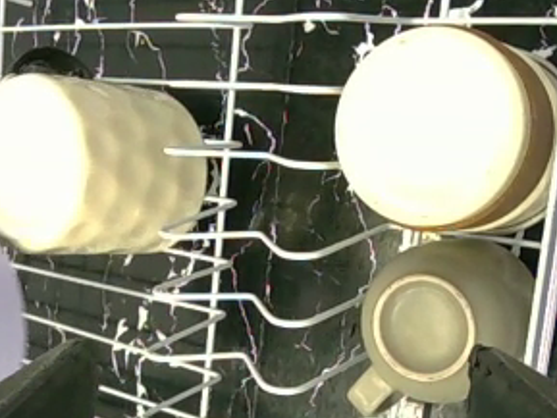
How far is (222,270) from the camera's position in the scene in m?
0.421

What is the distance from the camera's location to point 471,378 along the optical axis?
14.3cm

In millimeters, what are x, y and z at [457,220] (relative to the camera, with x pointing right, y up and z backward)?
(58, -4, -243)

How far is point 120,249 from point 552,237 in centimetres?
22.5

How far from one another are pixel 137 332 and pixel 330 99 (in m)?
0.183

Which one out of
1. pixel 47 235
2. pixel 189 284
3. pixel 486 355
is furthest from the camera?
pixel 189 284

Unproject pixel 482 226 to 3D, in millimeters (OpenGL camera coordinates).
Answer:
(70, -6, -258)

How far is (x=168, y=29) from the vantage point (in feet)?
1.466

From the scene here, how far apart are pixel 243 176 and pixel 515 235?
153mm

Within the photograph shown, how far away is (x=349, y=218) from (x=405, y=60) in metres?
0.143

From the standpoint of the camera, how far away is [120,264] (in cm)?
46.1

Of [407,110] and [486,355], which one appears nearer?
[486,355]

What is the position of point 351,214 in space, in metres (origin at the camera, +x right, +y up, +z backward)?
(0.037, -0.003, -0.380)

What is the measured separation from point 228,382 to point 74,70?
0.194m

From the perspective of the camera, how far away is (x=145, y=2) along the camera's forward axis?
45.8cm

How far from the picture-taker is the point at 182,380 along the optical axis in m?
0.433

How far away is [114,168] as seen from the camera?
34.4cm

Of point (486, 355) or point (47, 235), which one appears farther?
point (47, 235)

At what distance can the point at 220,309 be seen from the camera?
0.421 m

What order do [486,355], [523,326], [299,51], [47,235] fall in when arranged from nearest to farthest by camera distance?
[486,355] < [523,326] < [47,235] < [299,51]

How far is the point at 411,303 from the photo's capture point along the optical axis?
27.9 centimetres

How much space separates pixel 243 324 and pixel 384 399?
0.427 feet

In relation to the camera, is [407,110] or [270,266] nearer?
[407,110]
